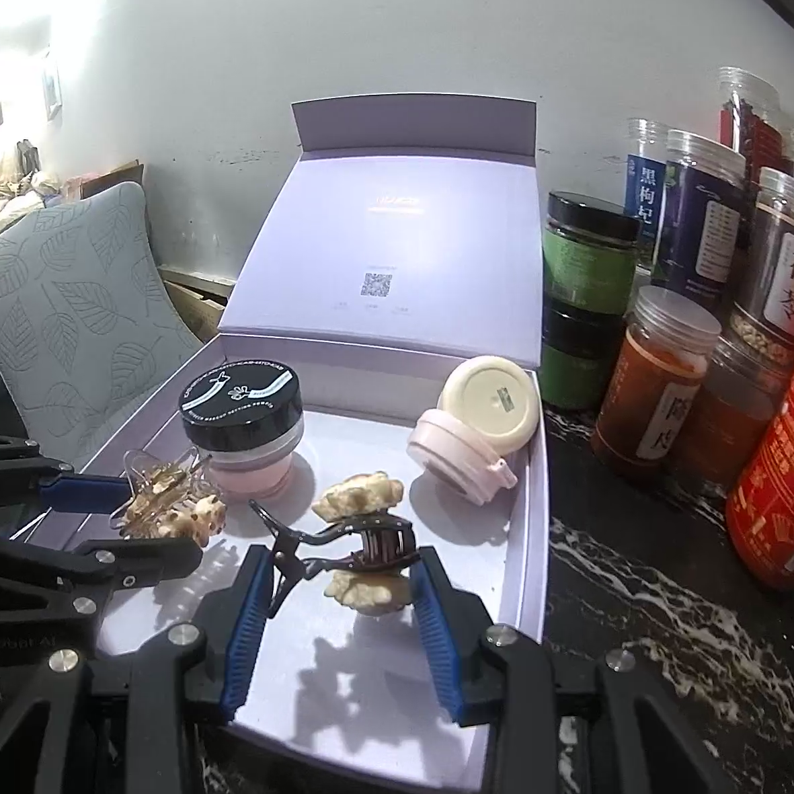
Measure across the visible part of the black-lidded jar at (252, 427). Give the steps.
Actual size: about 6.1 cm
Endpoints: (188, 438), (302, 420)
Size in the image = sqrt((302 - 188)^2 + (438 - 420)^2) = 115 px
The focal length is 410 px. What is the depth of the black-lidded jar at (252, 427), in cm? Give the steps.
Distance = focal length * actual size / size in the image = 410 * 6.1 / 115 = 21.7 cm
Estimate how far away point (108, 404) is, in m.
0.72
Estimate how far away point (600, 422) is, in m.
0.25
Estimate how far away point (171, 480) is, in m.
0.17
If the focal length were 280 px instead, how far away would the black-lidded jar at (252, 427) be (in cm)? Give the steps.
Distance = focal length * actual size / size in the image = 280 * 6.1 / 115 = 14.9 cm
